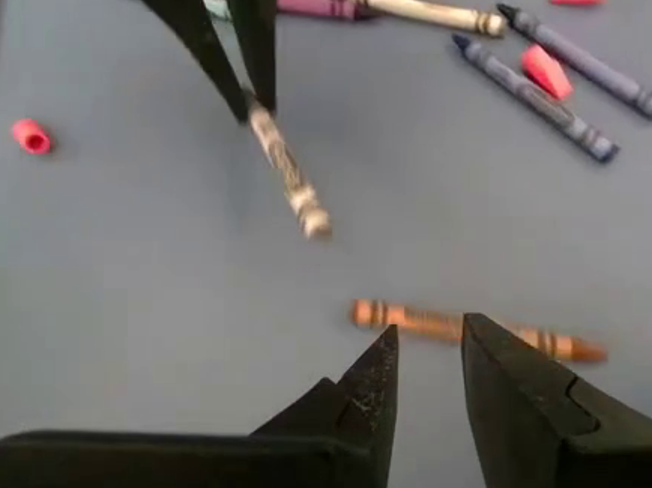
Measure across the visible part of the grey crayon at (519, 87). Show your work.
Real span ≈ 9.0 cm
Edges: (452, 37), (612, 157)
Span in the image = √((612 - 452)² + (157 - 37)²) = 200 px
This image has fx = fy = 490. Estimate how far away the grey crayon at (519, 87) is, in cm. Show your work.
Distance = focal length · real span / span in the image = 490 · 9.0 / 200 = 22.1 cm
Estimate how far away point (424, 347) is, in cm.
18.1
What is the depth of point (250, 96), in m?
0.203
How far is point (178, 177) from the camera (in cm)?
21.3
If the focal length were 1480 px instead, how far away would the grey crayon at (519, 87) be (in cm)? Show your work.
Distance = focal length · real span / span in the image = 1480 · 9.0 / 200 = 66.6 cm
